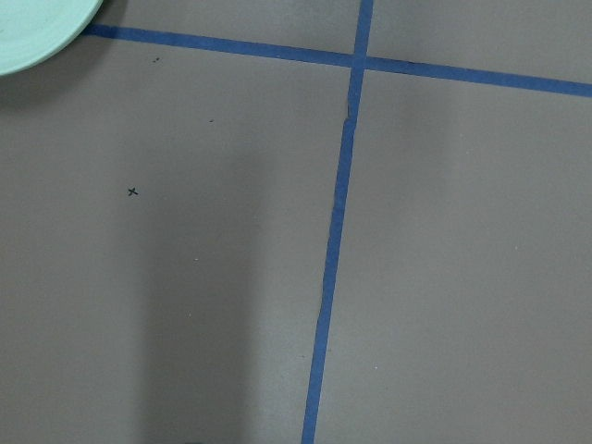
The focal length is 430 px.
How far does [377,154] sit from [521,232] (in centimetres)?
13.0

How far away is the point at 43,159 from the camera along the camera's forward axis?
13.60 inches

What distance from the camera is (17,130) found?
1.131 feet

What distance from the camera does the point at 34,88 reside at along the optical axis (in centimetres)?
34.3

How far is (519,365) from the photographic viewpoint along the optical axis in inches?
13.60

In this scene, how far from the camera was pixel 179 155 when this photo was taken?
0.344 m

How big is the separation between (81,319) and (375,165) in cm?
27.0

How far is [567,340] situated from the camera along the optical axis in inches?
13.55

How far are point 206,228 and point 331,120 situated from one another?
0.433 ft

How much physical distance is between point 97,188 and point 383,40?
0.845 ft

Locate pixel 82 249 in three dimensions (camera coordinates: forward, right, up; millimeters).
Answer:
(348, -174, -23)

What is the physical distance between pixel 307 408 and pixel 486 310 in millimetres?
165

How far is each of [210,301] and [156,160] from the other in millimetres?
122

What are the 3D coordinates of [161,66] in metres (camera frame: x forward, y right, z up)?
(0.341, -0.108, 0.123)

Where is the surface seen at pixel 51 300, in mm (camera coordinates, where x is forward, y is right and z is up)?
(350, -201, -65)

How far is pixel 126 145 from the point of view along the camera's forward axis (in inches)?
13.55

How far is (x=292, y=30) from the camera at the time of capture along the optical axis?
0.339 meters

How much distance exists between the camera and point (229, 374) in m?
0.350
